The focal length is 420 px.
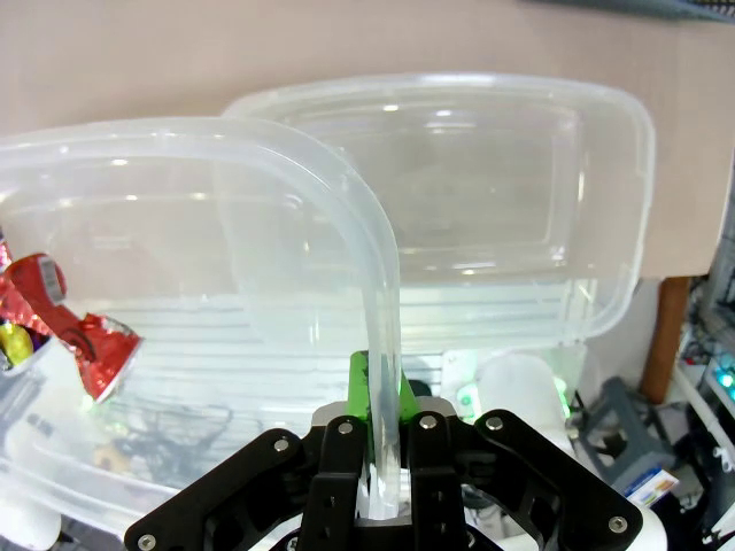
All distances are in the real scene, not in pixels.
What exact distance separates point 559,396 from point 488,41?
0.518 metres

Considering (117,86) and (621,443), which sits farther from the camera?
(621,443)

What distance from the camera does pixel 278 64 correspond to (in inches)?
12.87

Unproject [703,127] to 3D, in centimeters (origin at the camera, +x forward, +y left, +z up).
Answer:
(32.1, -36.0, 16.8)

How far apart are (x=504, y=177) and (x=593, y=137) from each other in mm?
100

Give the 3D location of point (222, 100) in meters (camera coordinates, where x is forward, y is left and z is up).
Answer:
(0.343, 0.134, 0.169)

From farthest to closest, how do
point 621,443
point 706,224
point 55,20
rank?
point 621,443
point 706,224
point 55,20

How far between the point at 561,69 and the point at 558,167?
0.308 feet

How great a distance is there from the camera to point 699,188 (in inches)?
13.91

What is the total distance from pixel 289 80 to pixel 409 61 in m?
0.105

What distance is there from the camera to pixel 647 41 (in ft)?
0.946

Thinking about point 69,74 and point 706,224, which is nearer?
point 69,74

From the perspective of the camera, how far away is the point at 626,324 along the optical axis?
4.711 feet

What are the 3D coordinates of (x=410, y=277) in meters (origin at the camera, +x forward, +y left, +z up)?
(0.420, -0.043, 0.007)

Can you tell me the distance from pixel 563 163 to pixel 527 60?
104mm

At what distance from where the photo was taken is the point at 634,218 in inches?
11.17

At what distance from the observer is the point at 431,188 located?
37.6 centimetres

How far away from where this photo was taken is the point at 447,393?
66.2 cm

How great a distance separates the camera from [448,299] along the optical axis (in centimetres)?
41.7

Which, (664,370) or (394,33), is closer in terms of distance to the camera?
(394,33)

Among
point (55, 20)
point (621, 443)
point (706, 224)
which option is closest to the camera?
point (55, 20)

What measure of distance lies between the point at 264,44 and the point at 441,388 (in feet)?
1.829

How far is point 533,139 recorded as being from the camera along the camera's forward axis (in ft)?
1.141
